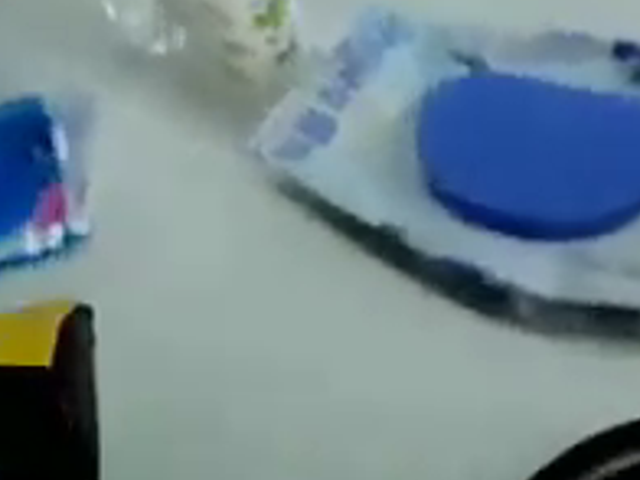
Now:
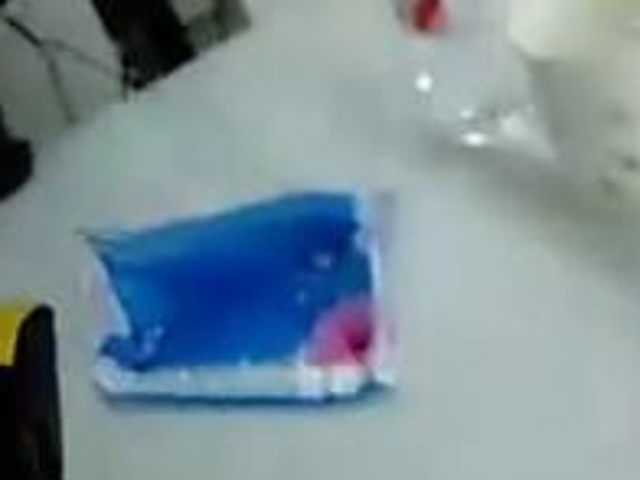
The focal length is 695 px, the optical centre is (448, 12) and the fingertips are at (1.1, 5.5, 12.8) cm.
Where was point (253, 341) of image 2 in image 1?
out of view
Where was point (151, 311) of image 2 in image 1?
out of view
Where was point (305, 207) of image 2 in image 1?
[16, 109]
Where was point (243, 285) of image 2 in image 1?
out of view
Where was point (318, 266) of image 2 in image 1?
[35, 157]
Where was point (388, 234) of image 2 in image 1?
[83, 126]
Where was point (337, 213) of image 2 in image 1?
[35, 110]
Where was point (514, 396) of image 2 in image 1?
[159, 232]
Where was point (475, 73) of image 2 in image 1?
out of view
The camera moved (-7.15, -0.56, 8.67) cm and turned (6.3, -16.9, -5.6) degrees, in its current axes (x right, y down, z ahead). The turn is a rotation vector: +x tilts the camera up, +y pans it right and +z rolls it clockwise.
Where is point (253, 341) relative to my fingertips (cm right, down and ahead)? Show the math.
Match in image 1: out of view, so can't triangulate
Depth by eye ≈ 23.5 cm
Right of the camera ≈ -7.4 cm
Down from the camera ≈ 12.5 cm
Offset = (right, down, depth) - fingertips = (-7.4, 12.5, 23.5) - (1.1, 5.5, 12.8) = (-8.5, 7.0, 10.7) cm
Between the fingers? no
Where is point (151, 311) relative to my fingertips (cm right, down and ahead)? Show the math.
Match in image 1: out of view, so can't triangulate
Depth by eye ≈ 24.5 cm
Right of the camera ≈ -12.0 cm
Down from the camera ≈ 12.2 cm
Offset = (right, down, depth) - fingertips = (-12.0, 12.2, 24.5) - (1.1, 5.5, 12.8) = (-13.1, 6.7, 11.7) cm
Between the fingers? no
